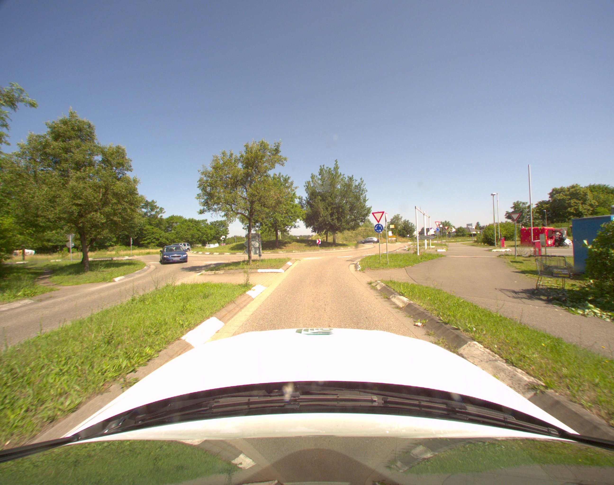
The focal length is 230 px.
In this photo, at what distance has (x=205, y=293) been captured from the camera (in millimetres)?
5547

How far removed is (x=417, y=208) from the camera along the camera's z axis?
19.0 m

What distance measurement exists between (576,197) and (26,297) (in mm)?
80870

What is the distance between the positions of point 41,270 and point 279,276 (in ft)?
63.0

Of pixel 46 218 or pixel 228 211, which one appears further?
pixel 46 218

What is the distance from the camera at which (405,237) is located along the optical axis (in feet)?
238

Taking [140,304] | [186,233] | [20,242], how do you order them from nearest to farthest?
1. [140,304]
2. [20,242]
3. [186,233]

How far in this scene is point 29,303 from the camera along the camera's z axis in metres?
7.03

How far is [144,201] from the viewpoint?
46.8 ft

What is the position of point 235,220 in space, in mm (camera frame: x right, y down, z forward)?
(-3334, -892, 10147)

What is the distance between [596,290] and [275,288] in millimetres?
8036

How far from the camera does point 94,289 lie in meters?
8.82

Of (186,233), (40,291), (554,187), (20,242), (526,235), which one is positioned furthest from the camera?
(554,187)

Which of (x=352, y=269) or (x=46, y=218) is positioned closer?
(x=352, y=269)

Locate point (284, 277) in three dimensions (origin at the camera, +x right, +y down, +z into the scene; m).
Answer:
(-1.15, 1.54, 9.74)

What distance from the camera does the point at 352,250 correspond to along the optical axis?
26171mm

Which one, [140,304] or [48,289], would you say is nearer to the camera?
[140,304]

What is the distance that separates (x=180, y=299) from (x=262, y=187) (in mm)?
7113

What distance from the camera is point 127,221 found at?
50.3ft

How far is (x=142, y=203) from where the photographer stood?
14228 millimetres

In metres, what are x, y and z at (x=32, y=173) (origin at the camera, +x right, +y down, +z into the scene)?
(-14.71, -3.50, 12.13)

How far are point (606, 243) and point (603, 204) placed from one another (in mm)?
83375

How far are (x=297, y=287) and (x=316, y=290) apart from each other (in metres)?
0.83
